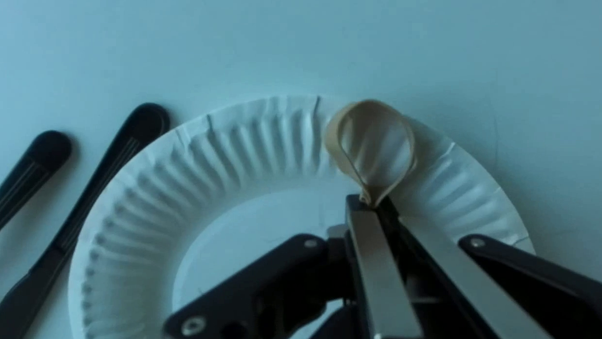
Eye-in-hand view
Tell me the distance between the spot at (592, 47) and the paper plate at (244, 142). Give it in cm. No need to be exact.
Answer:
15cm
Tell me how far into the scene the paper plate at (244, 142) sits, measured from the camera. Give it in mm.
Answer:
152mm
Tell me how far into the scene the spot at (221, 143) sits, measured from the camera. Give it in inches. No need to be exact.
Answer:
6in
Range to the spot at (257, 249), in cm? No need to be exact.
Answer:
18cm
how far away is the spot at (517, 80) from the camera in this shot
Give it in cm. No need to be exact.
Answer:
15cm
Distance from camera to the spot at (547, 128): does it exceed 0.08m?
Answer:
yes
